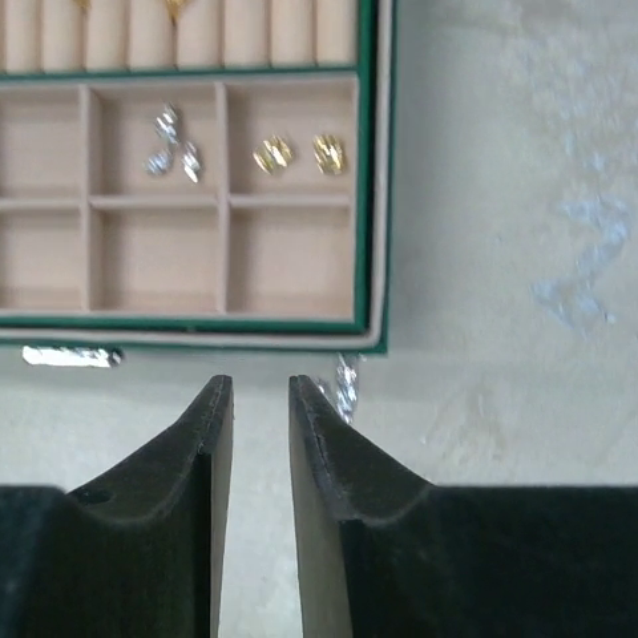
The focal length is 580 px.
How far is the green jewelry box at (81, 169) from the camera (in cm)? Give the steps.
True span: about 10.7 cm
Edges: (81, 44), (81, 346)
Span in pixels = 346 - 44 = 302 px
Depth = focal length * true span / span in pixels = 580 * 10.7 / 302 = 20.5 cm
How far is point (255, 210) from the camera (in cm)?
20.8
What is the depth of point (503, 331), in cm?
25.0
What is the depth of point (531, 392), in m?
0.25
